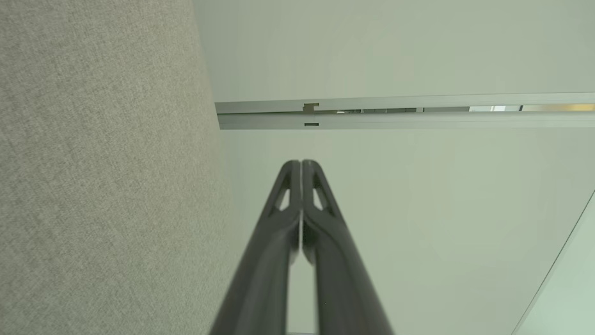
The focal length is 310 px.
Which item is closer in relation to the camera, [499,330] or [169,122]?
[169,122]

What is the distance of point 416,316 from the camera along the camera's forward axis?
3.825 feet

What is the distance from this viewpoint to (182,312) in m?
0.311

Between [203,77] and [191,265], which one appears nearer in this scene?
[191,265]

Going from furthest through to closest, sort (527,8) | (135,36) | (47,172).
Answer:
(527,8) > (135,36) > (47,172)

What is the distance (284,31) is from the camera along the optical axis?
62.8 centimetres

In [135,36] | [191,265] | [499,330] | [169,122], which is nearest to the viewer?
[135,36]

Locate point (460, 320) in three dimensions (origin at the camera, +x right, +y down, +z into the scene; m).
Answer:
(0.608, 0.568, 1.169)

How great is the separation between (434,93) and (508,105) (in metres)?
0.172

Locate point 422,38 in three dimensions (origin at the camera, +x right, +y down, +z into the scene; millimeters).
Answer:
(255, -262, 619)

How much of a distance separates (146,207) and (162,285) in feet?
0.252

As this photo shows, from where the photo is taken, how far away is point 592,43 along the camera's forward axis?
60.2 centimetres

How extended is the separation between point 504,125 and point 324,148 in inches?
16.57

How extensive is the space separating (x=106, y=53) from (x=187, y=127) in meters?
0.129

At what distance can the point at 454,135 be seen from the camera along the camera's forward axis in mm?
741

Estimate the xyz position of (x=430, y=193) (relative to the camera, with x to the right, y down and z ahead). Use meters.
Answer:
(0.359, 0.068, 0.841)

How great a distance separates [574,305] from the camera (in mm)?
1094

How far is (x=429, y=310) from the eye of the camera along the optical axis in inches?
45.04

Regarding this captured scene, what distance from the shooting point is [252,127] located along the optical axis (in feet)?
2.504

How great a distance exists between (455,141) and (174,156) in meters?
0.678

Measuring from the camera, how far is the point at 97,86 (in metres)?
0.197

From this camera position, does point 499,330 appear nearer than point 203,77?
No

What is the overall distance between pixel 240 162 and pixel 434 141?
489 mm
